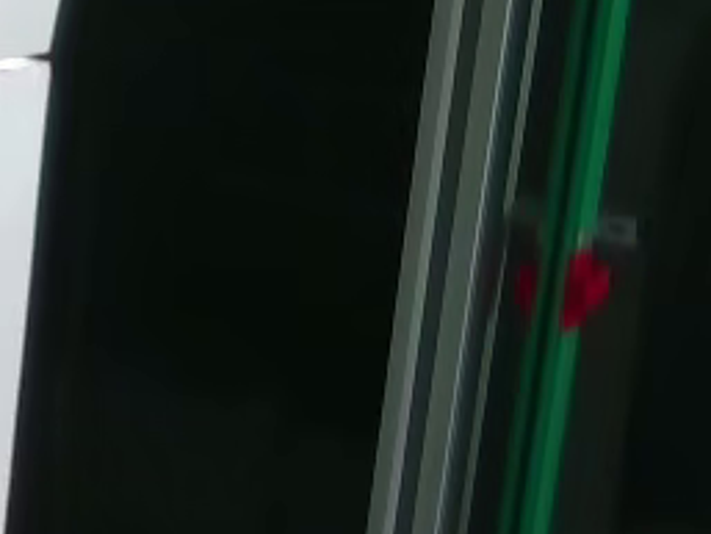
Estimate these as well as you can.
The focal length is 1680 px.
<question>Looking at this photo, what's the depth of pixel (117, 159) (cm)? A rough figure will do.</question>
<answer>Roughly 225cm from the viewpoint.</answer>
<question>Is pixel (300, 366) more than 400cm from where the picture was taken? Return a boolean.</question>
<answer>false</answer>
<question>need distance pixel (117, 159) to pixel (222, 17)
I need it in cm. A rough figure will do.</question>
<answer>About 25cm, straight-line.</answer>
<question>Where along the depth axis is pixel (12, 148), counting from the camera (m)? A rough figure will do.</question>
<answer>It's roughly 0.81m from the lens.</answer>
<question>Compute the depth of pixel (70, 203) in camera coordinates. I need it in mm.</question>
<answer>It's 2295mm away.</answer>
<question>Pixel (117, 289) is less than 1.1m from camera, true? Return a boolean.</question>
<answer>false</answer>
